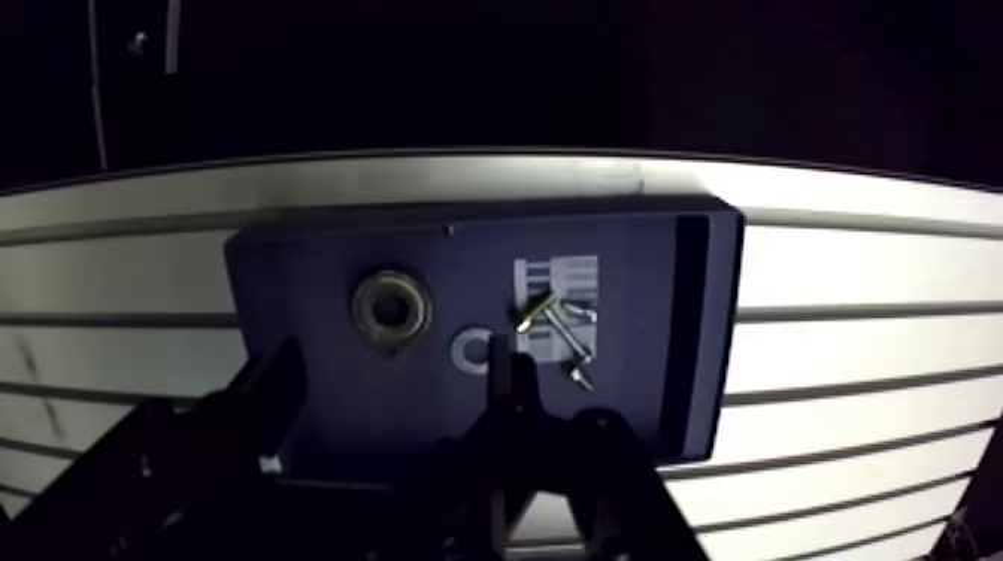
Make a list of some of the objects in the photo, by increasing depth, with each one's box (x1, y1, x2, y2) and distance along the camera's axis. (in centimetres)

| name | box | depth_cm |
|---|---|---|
| dark blue tray | [227, 197, 743, 480] | 24.6 |
| metal bolt | [542, 307, 594, 366] | 25.4 |

